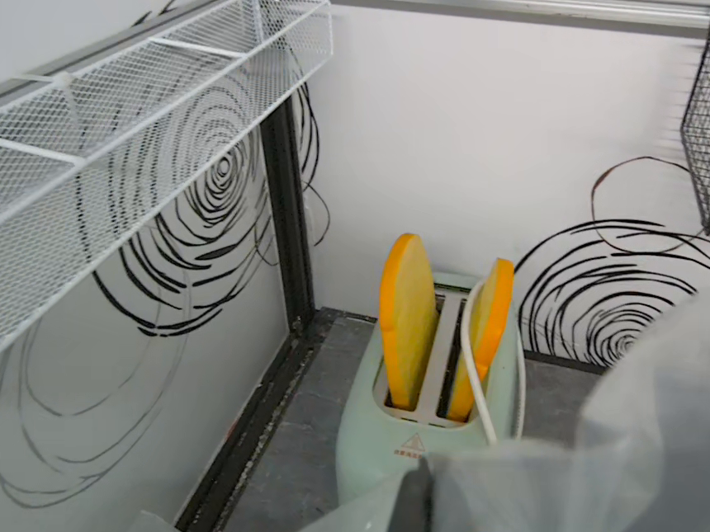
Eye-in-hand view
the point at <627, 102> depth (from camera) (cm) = 49
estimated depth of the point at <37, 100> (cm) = 34
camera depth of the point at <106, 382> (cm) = 49
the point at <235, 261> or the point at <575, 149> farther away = point at <235, 261>
